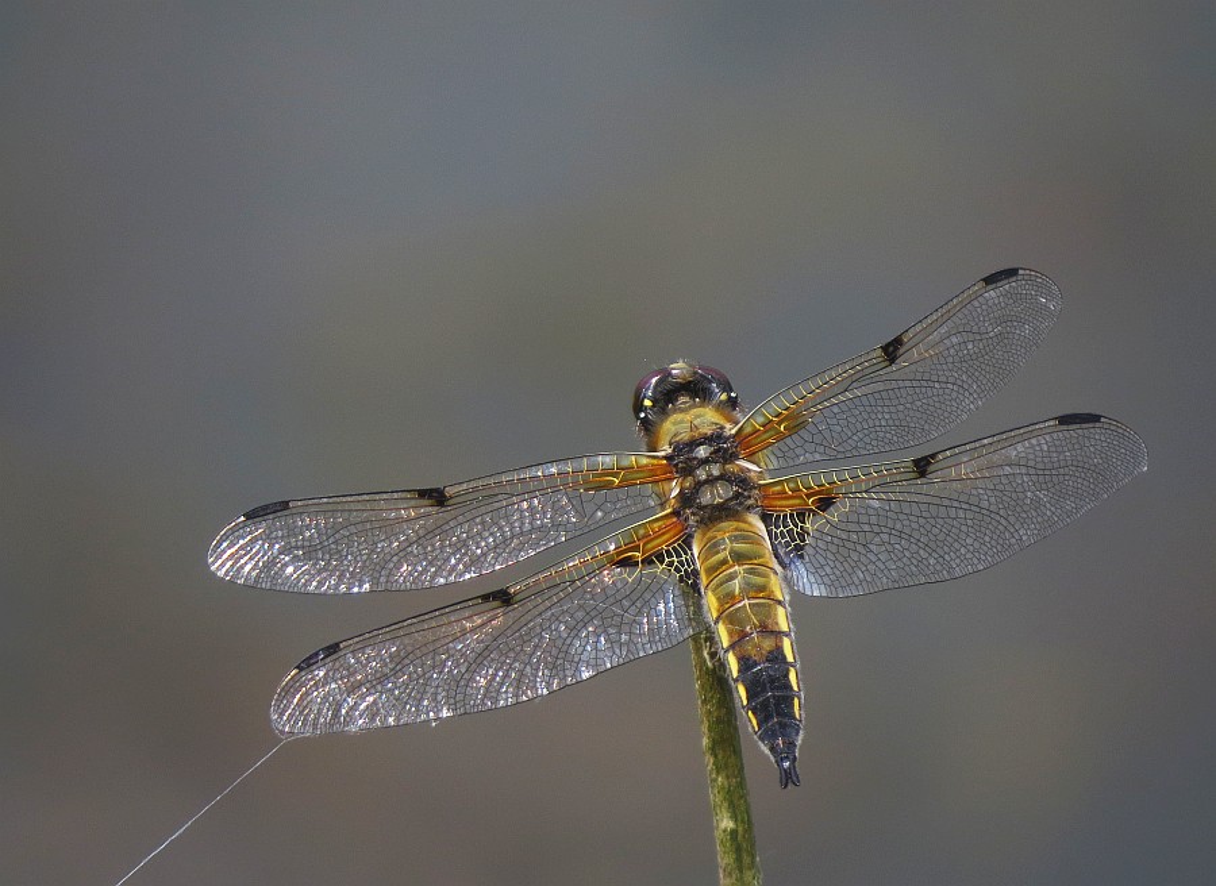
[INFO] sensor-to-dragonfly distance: 13.3 cm
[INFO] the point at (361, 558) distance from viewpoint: 13.6 cm
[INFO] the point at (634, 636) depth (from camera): 13.0 cm
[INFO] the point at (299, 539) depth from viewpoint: 13.4 cm
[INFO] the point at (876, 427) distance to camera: 14.5 cm
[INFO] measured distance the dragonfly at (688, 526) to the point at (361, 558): 2.6 cm
